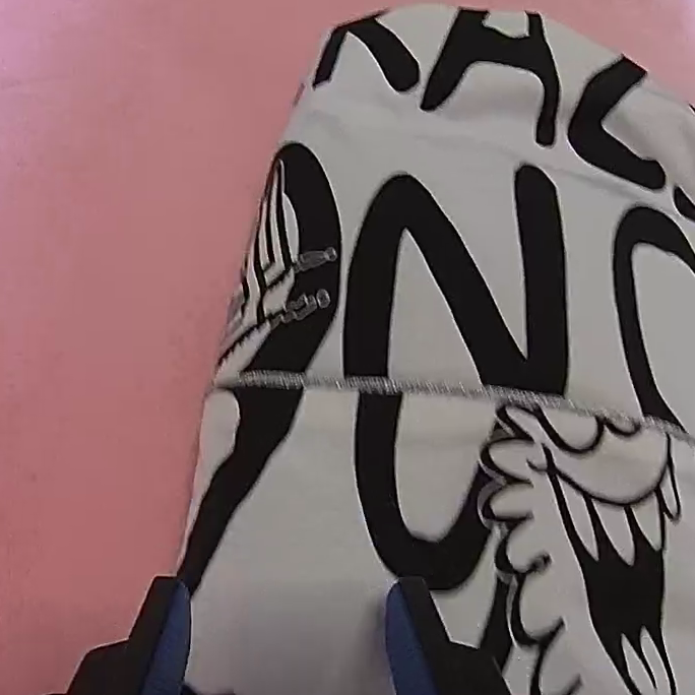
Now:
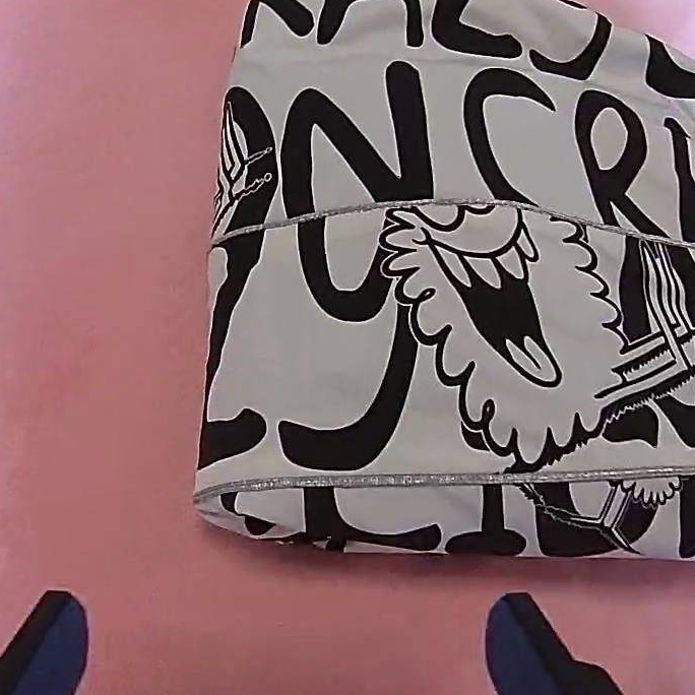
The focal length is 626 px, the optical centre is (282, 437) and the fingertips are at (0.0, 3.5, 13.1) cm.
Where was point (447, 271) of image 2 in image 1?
[569, 526]
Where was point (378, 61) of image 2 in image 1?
[502, 157]
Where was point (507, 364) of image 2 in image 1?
[619, 679]
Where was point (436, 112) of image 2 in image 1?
[577, 256]
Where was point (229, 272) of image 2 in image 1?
[238, 442]
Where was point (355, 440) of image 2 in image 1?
out of view
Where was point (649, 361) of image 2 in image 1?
out of view
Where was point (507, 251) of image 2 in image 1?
[646, 501]
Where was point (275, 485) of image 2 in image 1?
out of view
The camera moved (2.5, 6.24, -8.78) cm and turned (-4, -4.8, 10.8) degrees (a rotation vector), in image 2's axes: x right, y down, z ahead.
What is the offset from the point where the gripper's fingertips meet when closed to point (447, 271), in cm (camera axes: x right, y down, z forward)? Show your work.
In image 1: (569, 526)
Lens distortion: noticeable, but triangulation still works here
With the camera's turn undone = (569, 526) rotated by (4, 4.8, -10.8) degrees = (642, 423)
Shift in x = 642 - 447 = 195 px
Pixels from centre = 642 - 282 = 360 px
Depth = (focal length * move right - pixels from centre * move ahead) / shift = (626 * 2.5 - 360 * (-8.78)) / 195 = (1565 - (-3160.8)) / 195 = 4725.8 / 195 = 24.2 cm
Right of the camera ≈ 6.7 cm
Down from the camera ≈ -6.7 cm
From the fingertips = (right, down, depth) - fingertips = (6.7, -6.7, 24.2) - (0.0, 3.5, 13.1) = (6.7, -10.2, 11.1) cm
Between the fingers? no
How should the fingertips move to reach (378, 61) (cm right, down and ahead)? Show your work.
In image 1: (502, 157)
Lens distortion: noticeable, but triangulation still works here
With the camera's turn undone = (502, 157) rotated by (4, 4.8, -10.8) degrees = (507, 49)
Shift in x = 507 - 378 = 129 px
Pixels from centre = 507 - 282 = 225 px
Depth = (focal length * move right - pixels from centre * move ahead) / shift = (626 * 2.5 - 225 * (-8.78)) / 129 = (1565 - (-1975.5)) / 129 = 3540.5 / 129 = 27.4 cm
Right of the camera ≈ 4.9 cm
Down from the camera ≈ -19.1 cm
From the fingertips = (right, down, depth) - fingertips = (4.9, -19.1, 27.4) - (0.0, 3.5, 13.1) = (4.9, -22.6, 14.3) cm
Between the fingers? no
